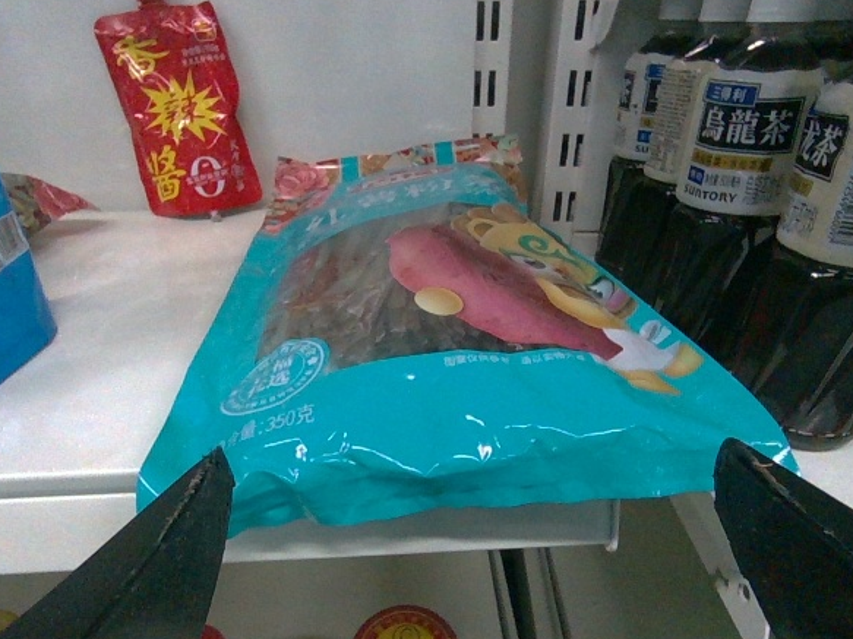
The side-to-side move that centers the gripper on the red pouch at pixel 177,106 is 18.6 cm left.
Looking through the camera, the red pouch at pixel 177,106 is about 44.5 cm away.
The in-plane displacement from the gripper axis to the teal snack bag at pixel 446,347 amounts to 0.3 cm right and 3.8 cm down.
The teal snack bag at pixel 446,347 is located 11.4 cm from the end effector's fingertips.
